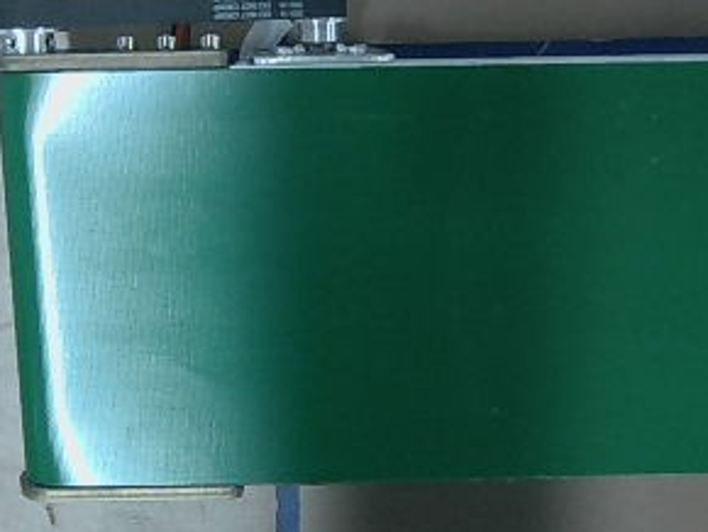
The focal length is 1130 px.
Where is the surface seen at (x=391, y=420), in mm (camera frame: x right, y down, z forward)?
(13, 55, 404)

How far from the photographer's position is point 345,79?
1.234 feet

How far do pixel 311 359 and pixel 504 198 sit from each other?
0.087 m

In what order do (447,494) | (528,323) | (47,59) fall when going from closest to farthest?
1. (47,59)
2. (528,323)
3. (447,494)

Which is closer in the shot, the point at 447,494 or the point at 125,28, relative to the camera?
the point at 125,28

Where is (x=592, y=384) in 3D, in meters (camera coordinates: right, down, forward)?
(0.084, 0.042, 0.405)

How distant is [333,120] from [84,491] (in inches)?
6.29

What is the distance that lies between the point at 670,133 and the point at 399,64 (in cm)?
9.4

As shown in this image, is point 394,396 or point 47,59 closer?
point 47,59

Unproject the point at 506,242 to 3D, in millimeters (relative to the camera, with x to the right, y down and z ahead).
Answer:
(52, -8, 392)

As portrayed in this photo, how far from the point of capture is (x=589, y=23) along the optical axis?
0.448m

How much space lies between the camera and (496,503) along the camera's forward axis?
1.625 ft

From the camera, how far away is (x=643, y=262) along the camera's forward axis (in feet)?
1.301

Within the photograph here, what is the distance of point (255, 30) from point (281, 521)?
0.210 m

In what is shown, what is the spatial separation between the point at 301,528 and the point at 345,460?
9.9cm

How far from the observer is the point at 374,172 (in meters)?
0.384

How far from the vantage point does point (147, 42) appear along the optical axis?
1.301 ft

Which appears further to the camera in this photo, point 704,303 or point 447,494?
point 447,494

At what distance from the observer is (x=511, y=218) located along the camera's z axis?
39.0cm

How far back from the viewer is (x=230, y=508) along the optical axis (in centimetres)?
49.0

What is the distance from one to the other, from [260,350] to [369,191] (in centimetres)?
6.8

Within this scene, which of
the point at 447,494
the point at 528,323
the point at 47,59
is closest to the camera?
the point at 47,59

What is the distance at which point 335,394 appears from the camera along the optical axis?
401 mm
